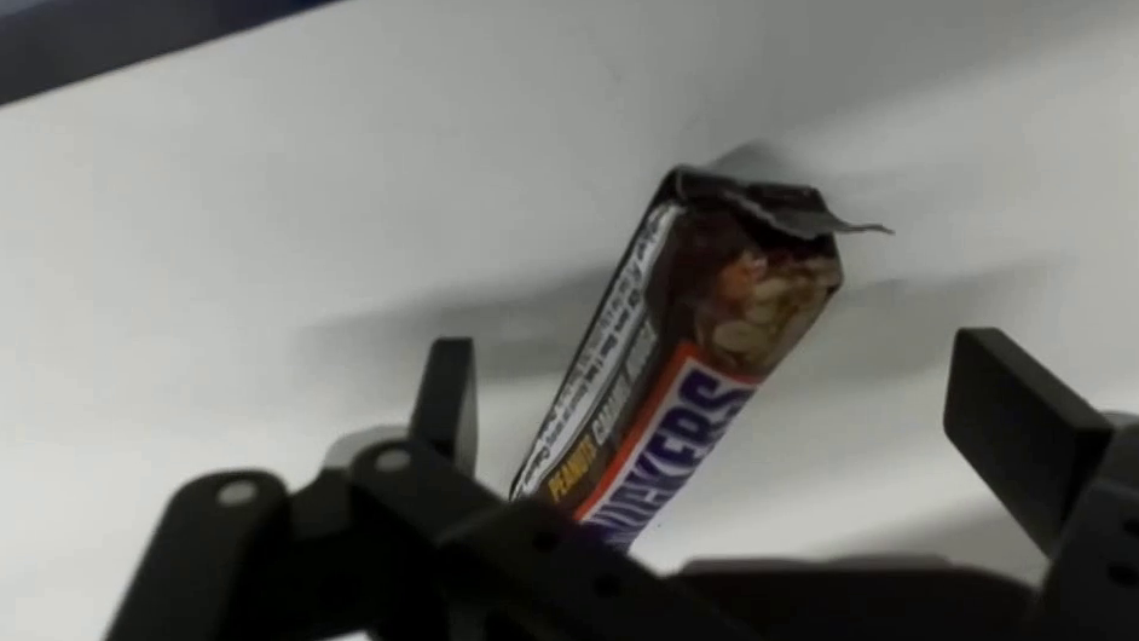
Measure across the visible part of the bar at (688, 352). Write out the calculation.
Physical size ≈ 3.2 cm
Edge pixels: (607, 286), (747, 401)
Size in pixels = √((747 - 607)² + (401 - 286)²) = 181 px
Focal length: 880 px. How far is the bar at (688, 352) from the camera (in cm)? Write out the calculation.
Depth = focal length · physical size / size in pixels = 880 · 3.2 / 181 = 15.6 cm
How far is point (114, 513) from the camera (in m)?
0.180
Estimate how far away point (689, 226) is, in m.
0.142
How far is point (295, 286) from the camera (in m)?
0.145
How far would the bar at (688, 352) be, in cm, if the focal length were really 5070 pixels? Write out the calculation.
Depth = focal length · physical size / size in pixels = 5070 · 3.2 / 181 = 89.6 cm
